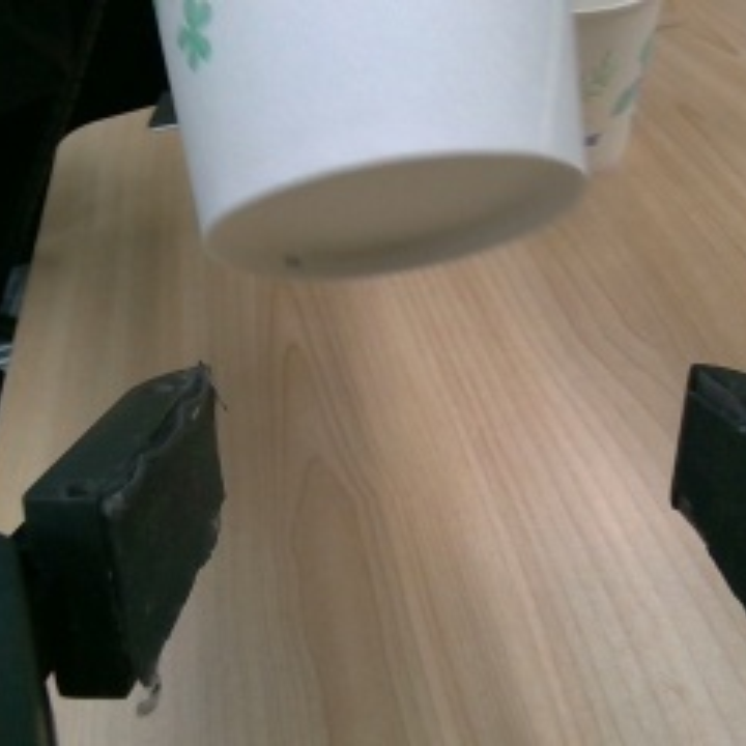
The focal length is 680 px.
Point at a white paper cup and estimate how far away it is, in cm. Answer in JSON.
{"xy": [383, 128], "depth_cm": 7.6}
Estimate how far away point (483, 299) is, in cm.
27.6
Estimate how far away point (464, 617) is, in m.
0.191
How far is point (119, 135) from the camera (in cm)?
42.2
